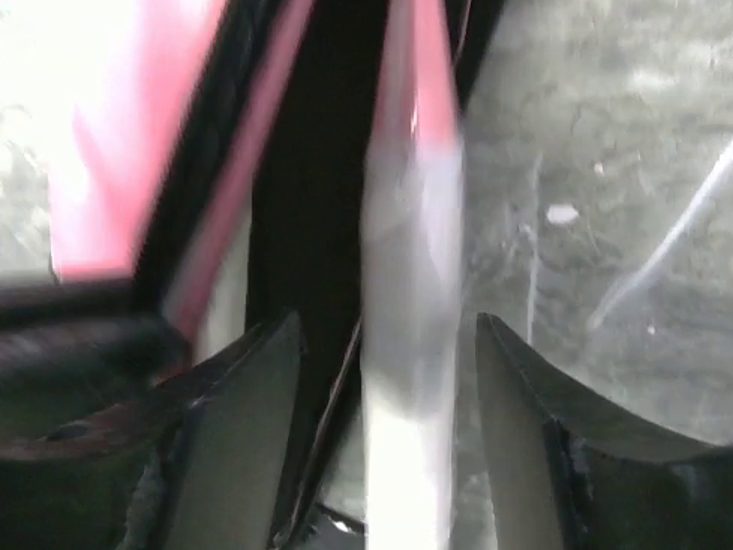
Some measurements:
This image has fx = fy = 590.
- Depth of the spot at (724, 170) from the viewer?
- 12.8 cm
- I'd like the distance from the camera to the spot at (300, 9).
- 9.7 cm
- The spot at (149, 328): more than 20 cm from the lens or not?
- nope
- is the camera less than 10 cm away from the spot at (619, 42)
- nope
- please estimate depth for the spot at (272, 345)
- 11.9 cm
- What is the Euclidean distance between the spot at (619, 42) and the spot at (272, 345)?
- 10.4 cm
